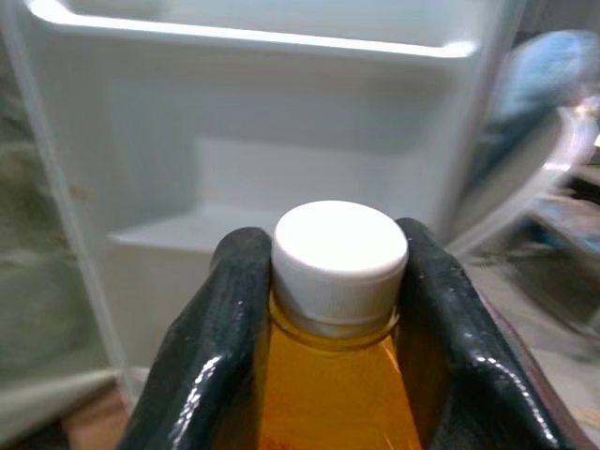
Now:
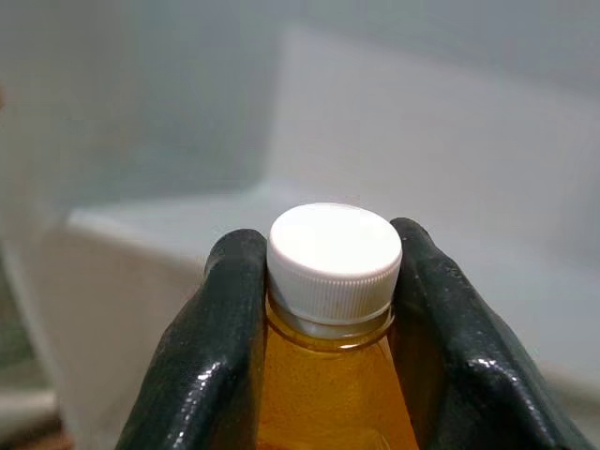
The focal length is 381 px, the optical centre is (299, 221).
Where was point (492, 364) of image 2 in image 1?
on the gripper
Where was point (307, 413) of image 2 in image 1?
moved
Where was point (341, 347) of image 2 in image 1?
moved
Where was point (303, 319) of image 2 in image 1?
moved
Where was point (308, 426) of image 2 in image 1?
moved
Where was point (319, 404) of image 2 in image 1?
moved
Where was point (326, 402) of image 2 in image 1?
moved
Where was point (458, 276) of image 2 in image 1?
on the gripper
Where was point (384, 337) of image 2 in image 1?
on the gripper
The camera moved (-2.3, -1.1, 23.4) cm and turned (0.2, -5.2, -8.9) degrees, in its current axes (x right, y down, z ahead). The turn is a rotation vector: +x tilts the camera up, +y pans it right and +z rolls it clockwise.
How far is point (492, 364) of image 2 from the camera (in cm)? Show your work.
Match in image 1: it moves with the camera, so can't triangulate
Estimated depth ~ 5.7 cm
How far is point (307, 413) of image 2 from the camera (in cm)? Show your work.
Match in image 1: it moved, so can't triangulate
Estimated depth ~ 8.5 cm
